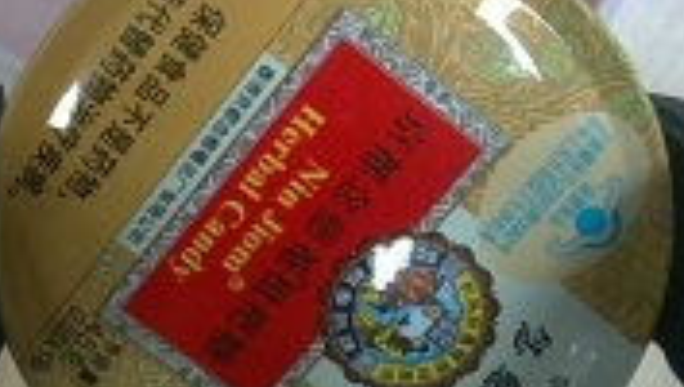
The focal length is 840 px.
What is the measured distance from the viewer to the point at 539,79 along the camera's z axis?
8.2 cm

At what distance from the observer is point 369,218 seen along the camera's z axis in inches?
3.28

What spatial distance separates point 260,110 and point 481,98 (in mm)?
21

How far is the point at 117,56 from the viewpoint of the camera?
3.06 inches

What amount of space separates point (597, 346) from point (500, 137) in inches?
0.96

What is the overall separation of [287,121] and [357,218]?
0.01 meters

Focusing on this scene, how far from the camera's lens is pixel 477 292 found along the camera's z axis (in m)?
0.09

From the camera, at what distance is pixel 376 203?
0.08m

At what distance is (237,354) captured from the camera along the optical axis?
86mm

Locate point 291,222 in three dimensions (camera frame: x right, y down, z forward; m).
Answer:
(-0.005, 0.003, 0.083)

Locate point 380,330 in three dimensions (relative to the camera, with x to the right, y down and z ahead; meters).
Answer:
(0.003, 0.013, 0.086)

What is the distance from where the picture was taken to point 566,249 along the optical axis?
0.285 feet

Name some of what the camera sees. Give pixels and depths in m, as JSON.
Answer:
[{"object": "round gold candy tin", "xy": [330, 222], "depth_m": 0.083}]

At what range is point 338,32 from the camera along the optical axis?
7.9cm

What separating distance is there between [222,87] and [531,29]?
0.097 feet
